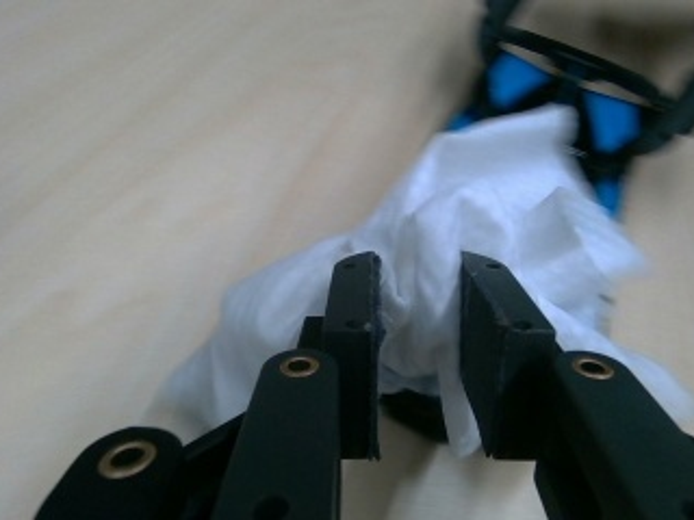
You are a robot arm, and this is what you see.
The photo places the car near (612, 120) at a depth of 16.3cm.
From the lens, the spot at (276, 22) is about 22.1cm away.
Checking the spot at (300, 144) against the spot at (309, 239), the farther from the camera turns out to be the spot at (300, 144).
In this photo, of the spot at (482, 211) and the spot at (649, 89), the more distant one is the spot at (649, 89).
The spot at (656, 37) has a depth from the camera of 25.4cm.
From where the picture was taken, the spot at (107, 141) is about 16.9cm away.
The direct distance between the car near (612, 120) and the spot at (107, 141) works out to 18.0cm.
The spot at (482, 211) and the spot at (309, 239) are 6.9cm apart.
